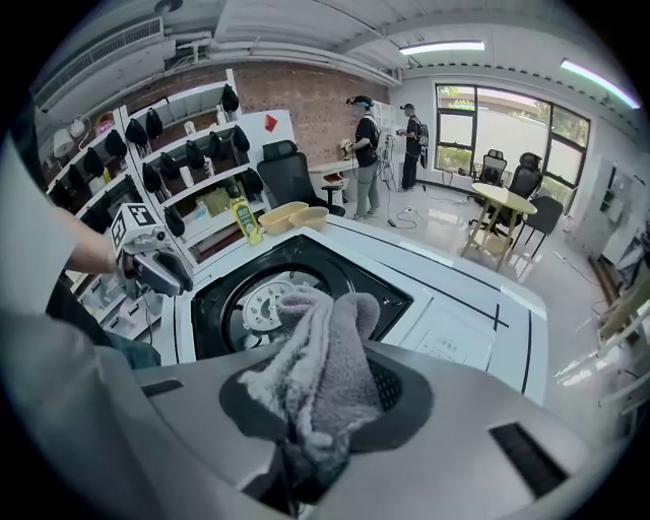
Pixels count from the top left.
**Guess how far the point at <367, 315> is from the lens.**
~11.0 cm

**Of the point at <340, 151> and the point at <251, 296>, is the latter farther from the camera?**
No

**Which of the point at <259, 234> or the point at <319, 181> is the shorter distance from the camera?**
The point at <259, 234>

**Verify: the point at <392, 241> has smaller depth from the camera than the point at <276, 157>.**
Yes

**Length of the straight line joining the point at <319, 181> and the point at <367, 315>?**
~240.7 cm

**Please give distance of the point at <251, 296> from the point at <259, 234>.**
~32.9 cm

